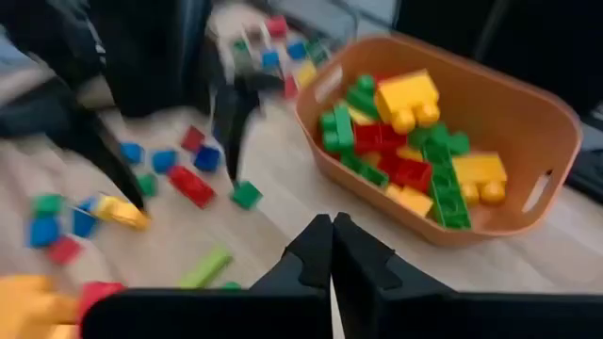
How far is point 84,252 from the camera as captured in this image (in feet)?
1.353

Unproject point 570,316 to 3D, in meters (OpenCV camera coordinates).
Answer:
(0.031, 0.017, 0.035)

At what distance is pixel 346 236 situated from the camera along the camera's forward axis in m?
0.084

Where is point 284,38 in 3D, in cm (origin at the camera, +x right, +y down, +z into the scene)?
(-3.7, -26.2, 59.8)

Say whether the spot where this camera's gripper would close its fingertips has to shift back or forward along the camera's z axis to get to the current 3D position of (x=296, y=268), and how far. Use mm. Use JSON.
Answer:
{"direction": "back", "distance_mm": 45}

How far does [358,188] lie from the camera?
0.383 m

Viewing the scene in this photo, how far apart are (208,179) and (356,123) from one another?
0.230m

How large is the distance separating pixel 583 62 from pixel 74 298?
1722 millimetres

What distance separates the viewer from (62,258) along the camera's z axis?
1.330 feet

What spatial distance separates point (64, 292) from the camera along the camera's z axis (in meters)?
0.386

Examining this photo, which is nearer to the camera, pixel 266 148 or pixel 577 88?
pixel 266 148

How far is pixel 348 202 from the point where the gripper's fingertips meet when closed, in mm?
310

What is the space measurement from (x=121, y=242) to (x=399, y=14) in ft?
5.643

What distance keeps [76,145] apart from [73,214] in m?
0.290

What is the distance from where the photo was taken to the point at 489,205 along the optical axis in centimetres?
38.5

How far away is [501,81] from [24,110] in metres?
0.436

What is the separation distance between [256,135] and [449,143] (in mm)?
284

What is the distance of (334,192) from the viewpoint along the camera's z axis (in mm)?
425

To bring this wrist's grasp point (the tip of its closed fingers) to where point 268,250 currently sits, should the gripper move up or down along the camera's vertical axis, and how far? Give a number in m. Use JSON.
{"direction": "down", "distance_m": 0.084}

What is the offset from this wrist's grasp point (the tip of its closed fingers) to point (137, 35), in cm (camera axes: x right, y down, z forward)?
(-10.7, -9.8, 6.7)

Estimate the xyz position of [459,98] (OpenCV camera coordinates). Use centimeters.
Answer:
(20.4, -9.5, 39.6)

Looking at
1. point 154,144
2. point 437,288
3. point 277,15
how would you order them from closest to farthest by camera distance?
point 437,288, point 154,144, point 277,15

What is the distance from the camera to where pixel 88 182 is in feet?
1.548

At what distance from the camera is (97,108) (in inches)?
8.38

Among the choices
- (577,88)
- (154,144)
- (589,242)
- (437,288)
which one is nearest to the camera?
(437,288)

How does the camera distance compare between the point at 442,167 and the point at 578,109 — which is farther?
the point at 578,109

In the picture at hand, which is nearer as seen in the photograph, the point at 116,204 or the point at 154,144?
the point at 116,204
